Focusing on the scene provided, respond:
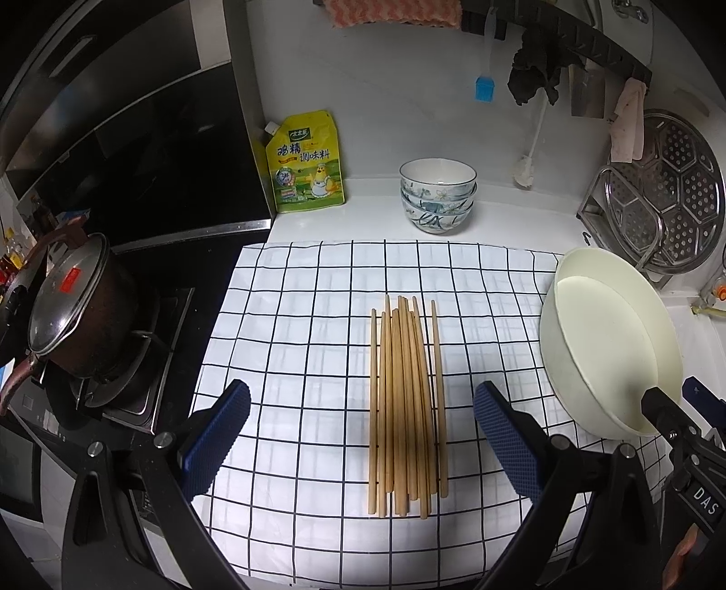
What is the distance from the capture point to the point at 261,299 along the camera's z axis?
36.0 cm

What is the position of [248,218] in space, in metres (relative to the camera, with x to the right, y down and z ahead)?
(-0.203, -0.153, 0.450)

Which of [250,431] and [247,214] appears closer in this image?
[250,431]

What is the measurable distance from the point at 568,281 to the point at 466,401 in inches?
10.08

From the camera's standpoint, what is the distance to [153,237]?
45.8cm

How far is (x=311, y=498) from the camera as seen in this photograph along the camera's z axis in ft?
0.731

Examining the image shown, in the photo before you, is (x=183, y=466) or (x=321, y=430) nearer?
(x=183, y=466)

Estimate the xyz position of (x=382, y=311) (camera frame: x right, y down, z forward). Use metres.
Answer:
(0.025, 0.008, 0.349)

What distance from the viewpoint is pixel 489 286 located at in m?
0.367

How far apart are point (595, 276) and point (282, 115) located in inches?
22.92

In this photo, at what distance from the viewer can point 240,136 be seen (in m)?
0.322

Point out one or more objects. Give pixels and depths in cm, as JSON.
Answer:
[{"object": "chopsticks", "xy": [405, 408], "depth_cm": 27.6}, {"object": "checked cloth", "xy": [294, 318], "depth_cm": 34.4}]

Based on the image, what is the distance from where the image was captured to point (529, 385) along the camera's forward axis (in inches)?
11.13

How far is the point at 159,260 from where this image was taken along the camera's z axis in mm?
431

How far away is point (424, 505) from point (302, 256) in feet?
1.154

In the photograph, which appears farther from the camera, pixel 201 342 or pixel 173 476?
pixel 201 342

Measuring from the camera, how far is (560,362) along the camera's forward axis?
24.3 centimetres

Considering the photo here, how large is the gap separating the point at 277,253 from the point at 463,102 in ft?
1.283
